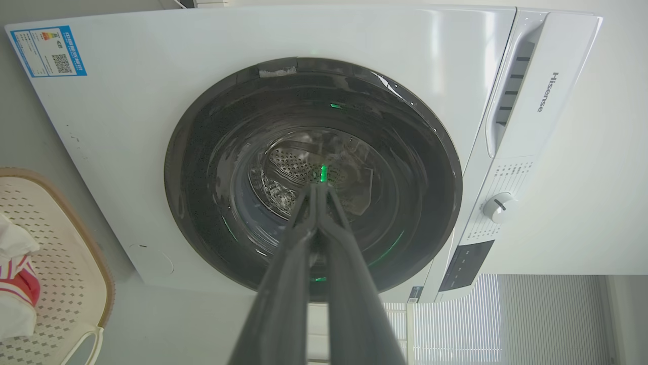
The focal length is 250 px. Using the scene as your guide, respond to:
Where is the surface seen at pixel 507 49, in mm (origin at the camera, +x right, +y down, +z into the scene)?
(238, -162, 311)

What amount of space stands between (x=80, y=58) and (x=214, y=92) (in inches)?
8.99

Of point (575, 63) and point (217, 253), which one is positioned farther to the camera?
point (217, 253)

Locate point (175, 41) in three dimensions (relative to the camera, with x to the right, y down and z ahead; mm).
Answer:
(-201, -181, 329)

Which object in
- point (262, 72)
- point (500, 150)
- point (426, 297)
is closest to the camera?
point (262, 72)

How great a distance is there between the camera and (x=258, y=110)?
35.1 cm

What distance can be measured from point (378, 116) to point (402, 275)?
1.029 ft

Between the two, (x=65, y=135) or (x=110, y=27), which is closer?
(x=110, y=27)

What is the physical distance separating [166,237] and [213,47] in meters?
0.418

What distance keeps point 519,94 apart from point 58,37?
2.209 ft

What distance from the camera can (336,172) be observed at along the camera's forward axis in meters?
0.464

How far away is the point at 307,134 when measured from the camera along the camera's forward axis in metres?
0.410

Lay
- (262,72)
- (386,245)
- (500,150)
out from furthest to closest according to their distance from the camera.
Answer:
(386,245) > (500,150) > (262,72)

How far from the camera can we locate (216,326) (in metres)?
1.037

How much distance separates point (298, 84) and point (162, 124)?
24.0cm

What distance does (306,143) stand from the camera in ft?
1.416

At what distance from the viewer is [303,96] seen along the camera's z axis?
33.4 centimetres

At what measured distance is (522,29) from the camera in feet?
0.979

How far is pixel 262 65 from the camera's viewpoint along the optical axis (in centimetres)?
30.5

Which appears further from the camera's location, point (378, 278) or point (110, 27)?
point (378, 278)

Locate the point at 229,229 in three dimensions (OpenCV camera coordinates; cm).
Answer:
(-18.2, 10.5, 47.9)

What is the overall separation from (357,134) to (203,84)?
0.771 ft

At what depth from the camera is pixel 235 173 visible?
435 mm
